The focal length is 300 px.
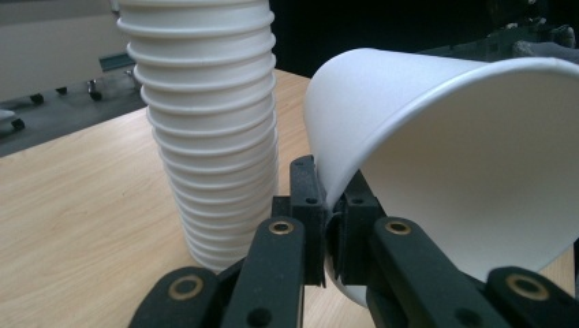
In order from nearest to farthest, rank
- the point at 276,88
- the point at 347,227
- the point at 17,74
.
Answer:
1. the point at 347,227
2. the point at 276,88
3. the point at 17,74

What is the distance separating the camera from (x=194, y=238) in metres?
0.246

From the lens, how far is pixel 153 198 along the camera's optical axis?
33.2cm

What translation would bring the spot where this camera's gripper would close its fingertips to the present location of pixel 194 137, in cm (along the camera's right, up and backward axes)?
(-6.7, 2.4, -6.5)

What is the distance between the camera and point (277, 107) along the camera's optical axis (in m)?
0.528

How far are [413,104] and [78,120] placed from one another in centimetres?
200.5

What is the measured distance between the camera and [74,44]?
123.9cm

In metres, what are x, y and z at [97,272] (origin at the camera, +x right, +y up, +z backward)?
(-0.167, -0.094, -0.256)

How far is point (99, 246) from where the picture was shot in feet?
0.913

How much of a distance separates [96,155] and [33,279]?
19.0cm

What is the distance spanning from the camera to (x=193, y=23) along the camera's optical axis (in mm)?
147

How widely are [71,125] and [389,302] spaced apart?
1.982 meters

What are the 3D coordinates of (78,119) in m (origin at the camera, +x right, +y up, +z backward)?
(-1.193, 0.252, -1.659)

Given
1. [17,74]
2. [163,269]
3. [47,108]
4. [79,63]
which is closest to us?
[163,269]

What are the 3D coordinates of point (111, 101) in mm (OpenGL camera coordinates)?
(-1121, 392, -1849)

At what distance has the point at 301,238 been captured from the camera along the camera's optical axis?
0.225 ft

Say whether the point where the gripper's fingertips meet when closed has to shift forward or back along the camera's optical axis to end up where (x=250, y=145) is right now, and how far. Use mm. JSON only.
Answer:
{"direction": "forward", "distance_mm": 82}

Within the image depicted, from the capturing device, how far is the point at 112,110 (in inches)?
69.26

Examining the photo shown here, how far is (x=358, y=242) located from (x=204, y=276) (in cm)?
4.1

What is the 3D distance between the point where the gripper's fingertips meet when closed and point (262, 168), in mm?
107

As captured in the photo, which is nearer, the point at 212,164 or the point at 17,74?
the point at 212,164

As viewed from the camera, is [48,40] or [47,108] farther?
[47,108]

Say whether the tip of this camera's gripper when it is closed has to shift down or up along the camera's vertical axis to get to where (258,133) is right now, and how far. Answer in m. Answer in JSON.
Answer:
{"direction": "up", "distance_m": 0.028}

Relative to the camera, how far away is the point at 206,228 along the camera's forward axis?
22.9cm

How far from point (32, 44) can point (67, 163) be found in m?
1.146

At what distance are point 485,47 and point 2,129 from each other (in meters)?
2.142

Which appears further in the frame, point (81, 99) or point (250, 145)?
point (81, 99)
